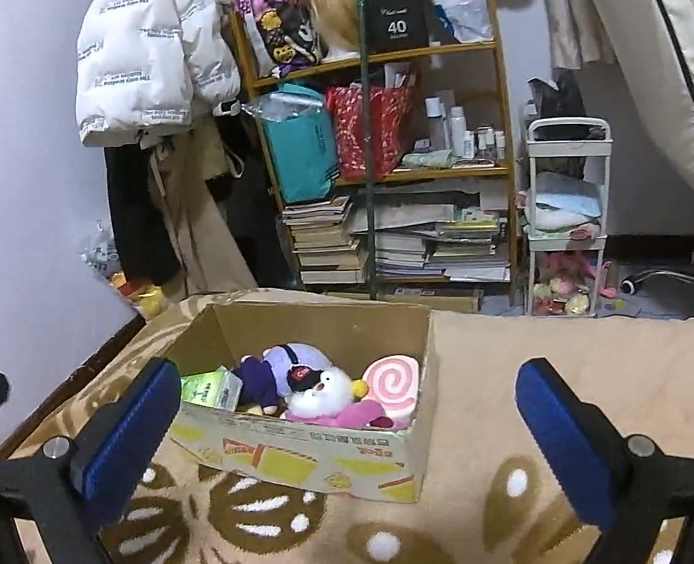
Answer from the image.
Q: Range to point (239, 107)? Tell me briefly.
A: Around 984 mm.
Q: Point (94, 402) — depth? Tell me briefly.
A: 476 mm, roughly.
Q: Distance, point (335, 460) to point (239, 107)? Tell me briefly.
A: approx 967 mm
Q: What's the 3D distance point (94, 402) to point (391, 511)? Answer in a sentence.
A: The distance is about 435 mm.
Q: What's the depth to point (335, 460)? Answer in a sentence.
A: Point (335, 460) sits about 286 mm away.
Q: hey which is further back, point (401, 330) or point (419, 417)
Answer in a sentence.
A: It would be point (401, 330).
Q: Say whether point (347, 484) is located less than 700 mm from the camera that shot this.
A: Yes.
